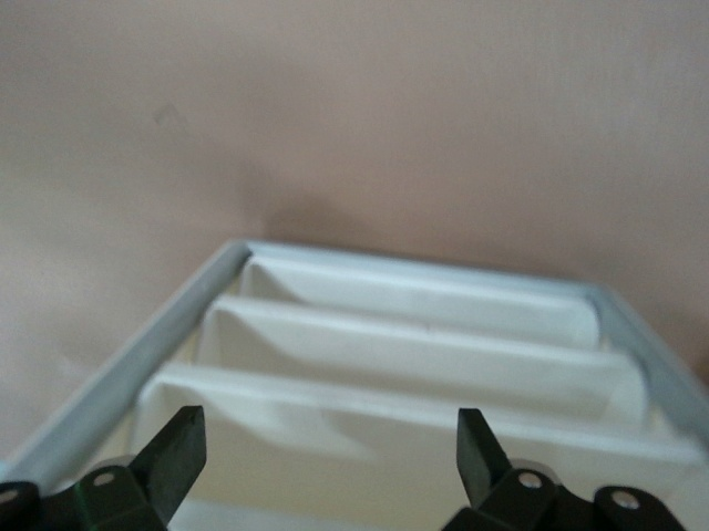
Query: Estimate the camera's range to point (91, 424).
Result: About 0.165 metres
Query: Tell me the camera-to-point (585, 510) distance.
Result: About 0.100 metres
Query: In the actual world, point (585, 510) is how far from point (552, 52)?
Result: About 0.253 metres
